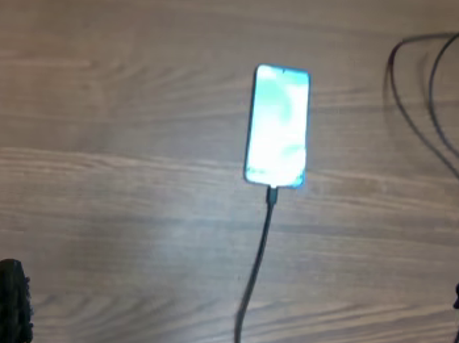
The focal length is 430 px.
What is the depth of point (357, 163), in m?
0.567
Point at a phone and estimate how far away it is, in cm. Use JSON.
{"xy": [276, 150], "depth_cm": 54.5}
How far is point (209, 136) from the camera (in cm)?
54.3
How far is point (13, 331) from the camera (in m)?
0.085
